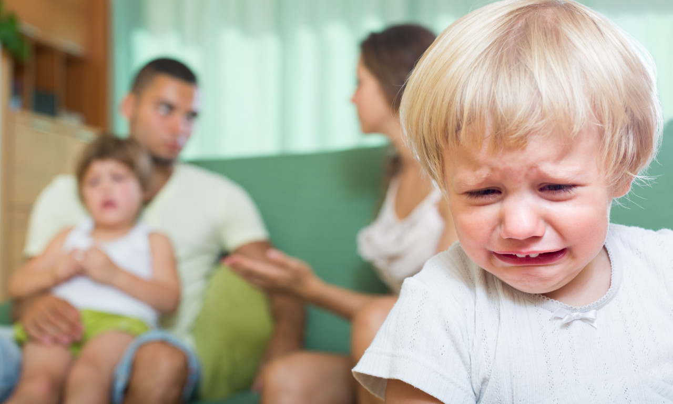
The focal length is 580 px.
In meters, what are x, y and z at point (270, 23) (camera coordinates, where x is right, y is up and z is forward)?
(-0.39, 1.05, 3.40)

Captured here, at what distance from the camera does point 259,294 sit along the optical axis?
1534 millimetres

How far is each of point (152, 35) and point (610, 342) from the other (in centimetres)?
351

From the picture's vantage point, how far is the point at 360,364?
0.57 metres

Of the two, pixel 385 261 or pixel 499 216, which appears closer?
pixel 499 216

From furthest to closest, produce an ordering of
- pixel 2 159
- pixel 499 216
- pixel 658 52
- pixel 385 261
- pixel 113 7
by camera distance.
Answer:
1. pixel 113 7
2. pixel 2 159
3. pixel 658 52
4. pixel 385 261
5. pixel 499 216

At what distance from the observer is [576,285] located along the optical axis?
60 centimetres

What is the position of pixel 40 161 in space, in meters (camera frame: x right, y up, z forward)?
(-1.64, 0.22, 3.19)

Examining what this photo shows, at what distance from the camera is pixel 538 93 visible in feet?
1.60

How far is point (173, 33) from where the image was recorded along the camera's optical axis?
3551 mm

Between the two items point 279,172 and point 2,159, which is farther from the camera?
point 2,159

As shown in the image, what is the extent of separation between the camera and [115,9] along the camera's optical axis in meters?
3.53

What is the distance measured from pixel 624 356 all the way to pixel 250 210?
1.17 metres

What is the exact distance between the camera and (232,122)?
3434 mm

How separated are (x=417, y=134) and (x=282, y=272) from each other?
2.30 feet

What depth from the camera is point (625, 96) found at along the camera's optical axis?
20.2 inches

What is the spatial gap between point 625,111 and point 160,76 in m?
1.42

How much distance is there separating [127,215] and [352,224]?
1.89 feet

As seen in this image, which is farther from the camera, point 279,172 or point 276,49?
point 276,49

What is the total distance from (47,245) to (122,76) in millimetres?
2303

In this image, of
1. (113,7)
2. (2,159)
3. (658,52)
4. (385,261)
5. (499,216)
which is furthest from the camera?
(113,7)

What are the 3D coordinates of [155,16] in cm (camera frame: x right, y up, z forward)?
(-112, 115, 355)

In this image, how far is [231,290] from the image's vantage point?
1502 mm
